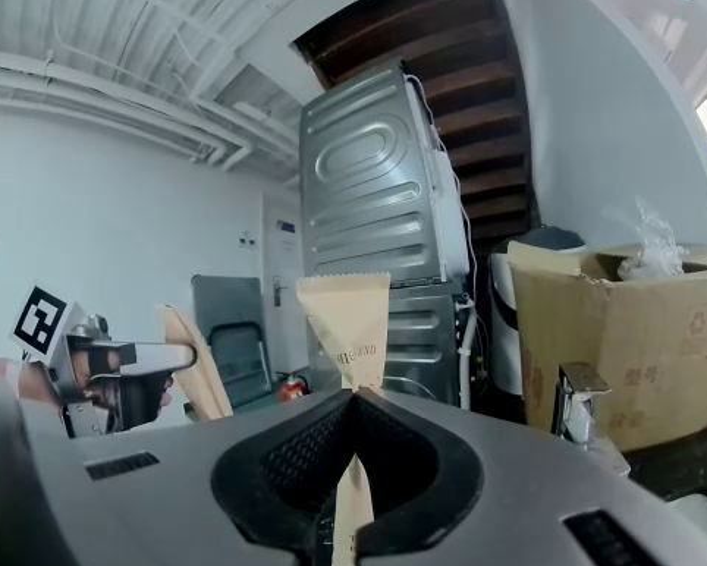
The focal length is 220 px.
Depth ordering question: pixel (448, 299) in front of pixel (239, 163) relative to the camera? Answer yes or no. yes
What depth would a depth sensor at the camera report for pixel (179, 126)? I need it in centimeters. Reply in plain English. 129.1 cm or so.
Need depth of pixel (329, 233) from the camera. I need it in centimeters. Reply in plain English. About 73.2 cm from the camera.
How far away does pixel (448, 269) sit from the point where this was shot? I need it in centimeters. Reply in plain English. About 56.2 cm from the camera.
